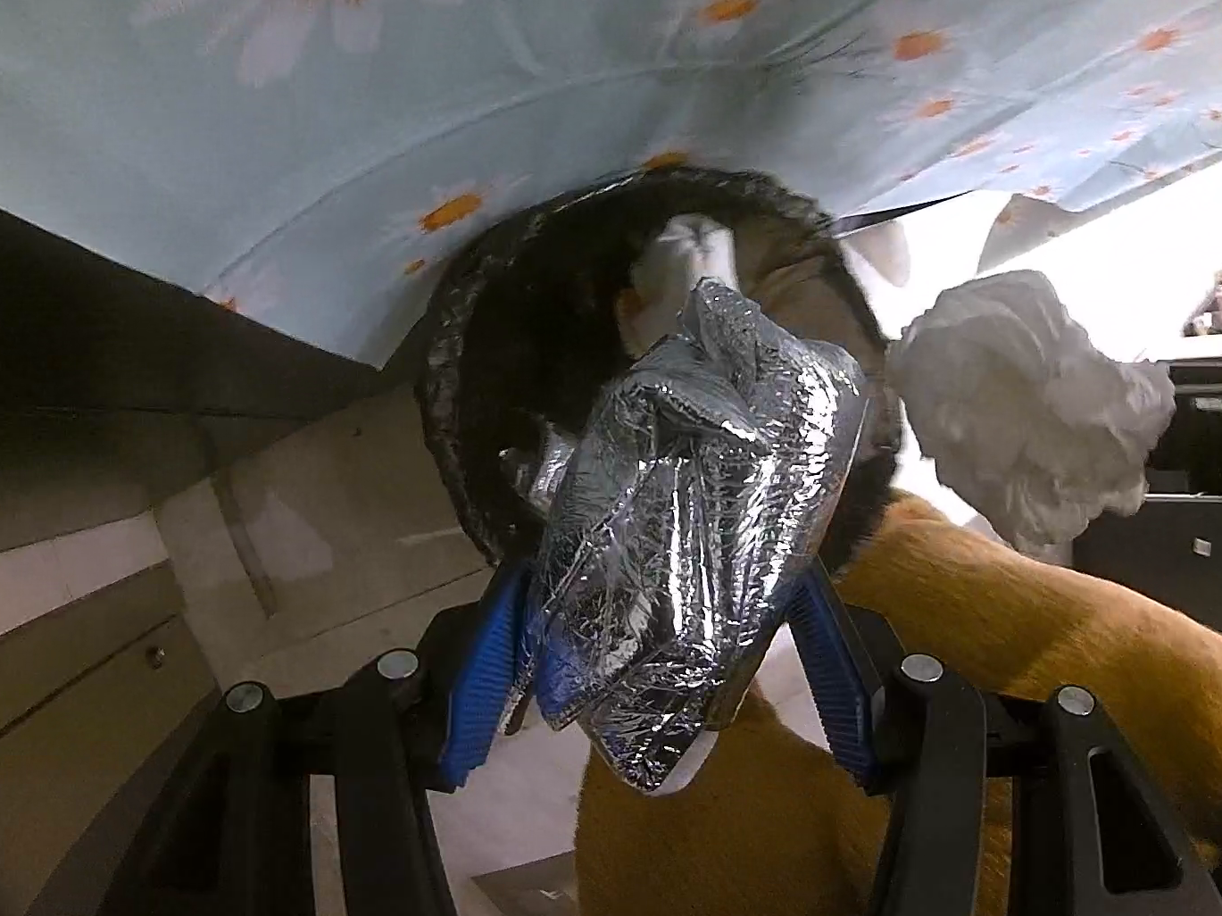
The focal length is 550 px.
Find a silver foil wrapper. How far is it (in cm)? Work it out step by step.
Pixel: (703, 481)
Edges: (562, 478), (788, 589)
Size in pixels = sqrt((788 - 562)^2 + (589 - 478)^2) = 252 px
Real size ≈ 4.7 cm
Depth = focal length * real size / size in pixels = 550 * 4.7 / 252 = 10.3 cm
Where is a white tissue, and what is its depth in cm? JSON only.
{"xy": [1041, 428], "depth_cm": 10.1}
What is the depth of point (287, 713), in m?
0.063
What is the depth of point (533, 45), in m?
0.107
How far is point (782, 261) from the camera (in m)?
0.292
